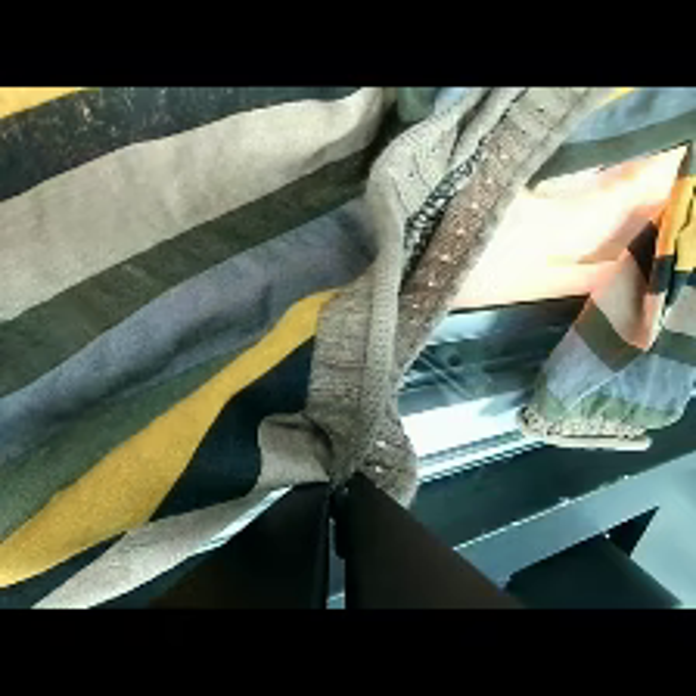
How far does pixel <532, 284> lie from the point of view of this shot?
Approximately 28.7 cm.
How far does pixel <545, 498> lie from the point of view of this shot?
Approximately 32.3 cm.
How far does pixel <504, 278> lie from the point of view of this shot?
Approximately 27.4 cm.
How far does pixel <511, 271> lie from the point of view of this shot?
Approximately 27.4 cm.
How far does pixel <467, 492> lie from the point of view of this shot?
Approximately 31.0 cm.
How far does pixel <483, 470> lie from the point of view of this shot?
Approximately 32.2 cm.
